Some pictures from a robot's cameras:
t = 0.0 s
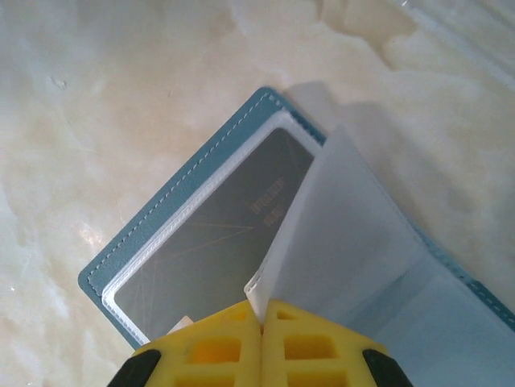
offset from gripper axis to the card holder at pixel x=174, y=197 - 0.032 metres to the left and 0.021 metres up
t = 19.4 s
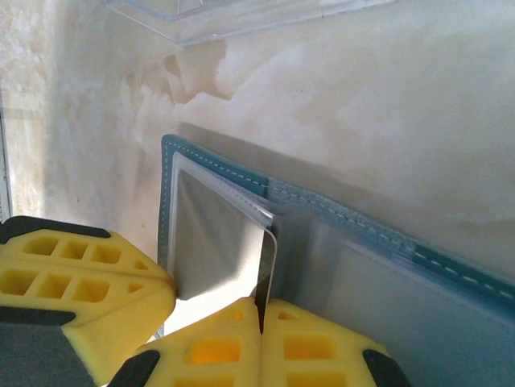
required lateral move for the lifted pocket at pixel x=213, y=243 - Left
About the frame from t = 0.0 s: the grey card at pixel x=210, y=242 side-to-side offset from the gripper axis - 0.017 metres to the left
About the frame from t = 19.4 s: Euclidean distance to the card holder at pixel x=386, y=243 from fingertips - 0.042 metres
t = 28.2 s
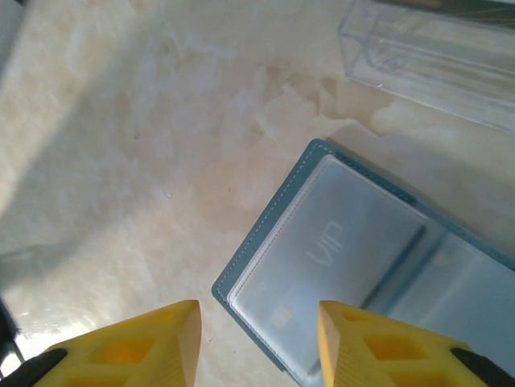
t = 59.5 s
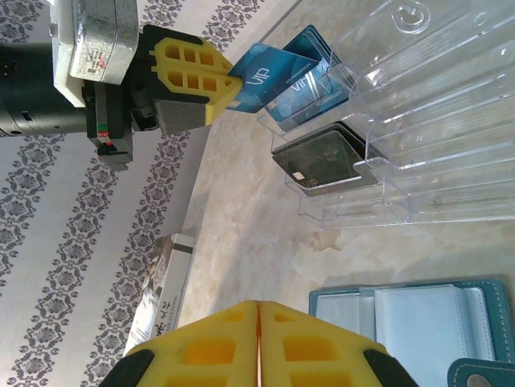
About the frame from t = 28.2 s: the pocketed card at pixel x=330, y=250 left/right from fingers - 0.034 metres to the right
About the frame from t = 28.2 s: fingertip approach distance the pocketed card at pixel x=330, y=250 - 0.055 metres
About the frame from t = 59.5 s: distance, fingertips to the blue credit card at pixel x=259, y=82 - 0.186 metres
